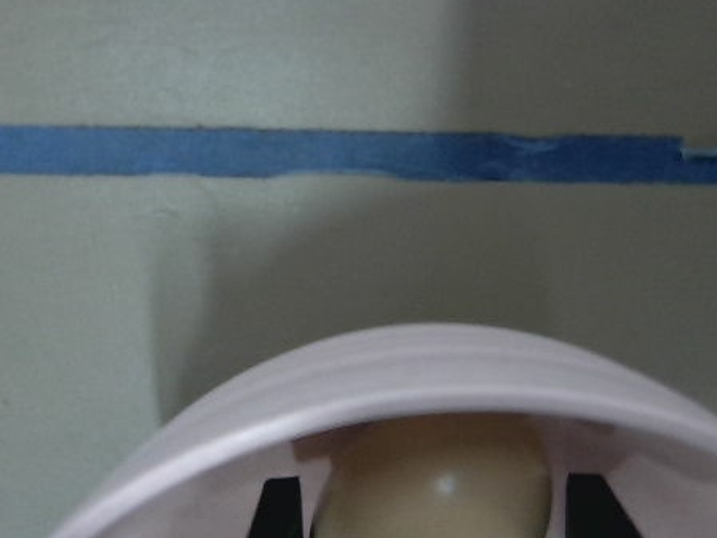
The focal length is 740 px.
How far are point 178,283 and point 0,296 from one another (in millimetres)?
38

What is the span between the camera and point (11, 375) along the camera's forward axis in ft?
0.543

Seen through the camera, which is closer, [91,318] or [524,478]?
[524,478]

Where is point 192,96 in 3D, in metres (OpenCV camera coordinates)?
(-0.032, -0.034, 0.144)

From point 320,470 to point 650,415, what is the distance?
2.72 inches

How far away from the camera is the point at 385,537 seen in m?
0.133

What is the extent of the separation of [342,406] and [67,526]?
55mm

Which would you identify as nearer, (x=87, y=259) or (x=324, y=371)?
(x=324, y=371)

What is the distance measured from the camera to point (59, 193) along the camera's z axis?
0.151 meters

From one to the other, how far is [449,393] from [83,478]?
0.098m

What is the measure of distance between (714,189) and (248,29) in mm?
99

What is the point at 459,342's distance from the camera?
0.135 meters

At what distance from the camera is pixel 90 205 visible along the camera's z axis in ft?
0.499

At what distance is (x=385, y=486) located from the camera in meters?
0.134

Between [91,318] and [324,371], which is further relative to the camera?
[91,318]

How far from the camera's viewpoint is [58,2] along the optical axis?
0.138 m

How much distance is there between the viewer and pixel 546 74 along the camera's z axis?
143mm

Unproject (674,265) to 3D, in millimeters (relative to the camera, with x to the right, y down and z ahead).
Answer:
(68, -1, 157)

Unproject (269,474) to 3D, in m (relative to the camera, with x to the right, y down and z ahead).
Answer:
(-0.019, 0.045, 0.162)

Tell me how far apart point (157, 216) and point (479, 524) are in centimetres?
8.7

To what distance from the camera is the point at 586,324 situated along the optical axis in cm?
16.2
